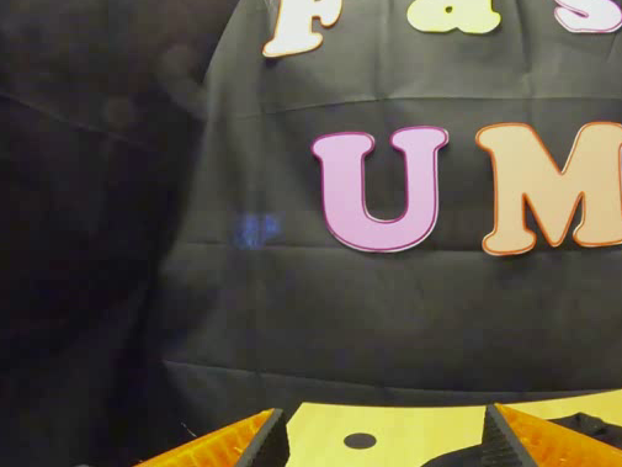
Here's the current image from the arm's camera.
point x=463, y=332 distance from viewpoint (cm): 73.7
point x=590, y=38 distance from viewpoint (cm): 61.6
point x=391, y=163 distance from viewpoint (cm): 80.5
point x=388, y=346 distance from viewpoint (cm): 79.7
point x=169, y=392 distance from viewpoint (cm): 91.5
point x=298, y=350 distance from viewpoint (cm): 87.9
